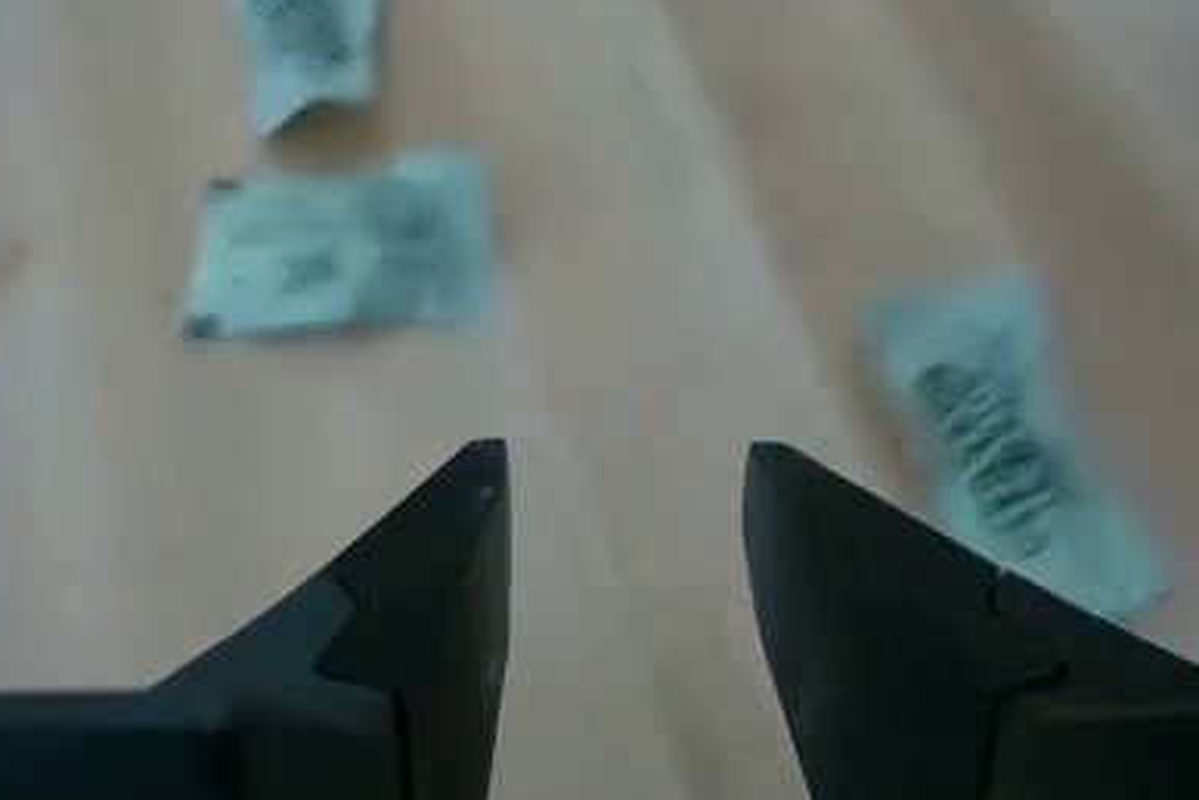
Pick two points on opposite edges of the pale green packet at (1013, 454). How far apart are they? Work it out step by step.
True size ~ 2.5 cm
Opposite edges: (934, 490), (1072, 428)
Size in pixels = sqrt((1072 - 934)**2 + (490 - 428)**2) = 151 px
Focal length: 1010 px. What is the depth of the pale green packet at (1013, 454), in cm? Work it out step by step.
Depth = focal length * true size / size in pixels = 1010 * 2.5 / 151 = 16.7 cm
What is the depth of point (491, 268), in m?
0.190
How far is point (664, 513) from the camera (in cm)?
16.9
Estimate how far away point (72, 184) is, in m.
0.207
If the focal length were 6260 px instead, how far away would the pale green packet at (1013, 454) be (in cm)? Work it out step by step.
Depth = focal length * true size / size in pixels = 6260 * 2.5 / 151 = 103.6 cm
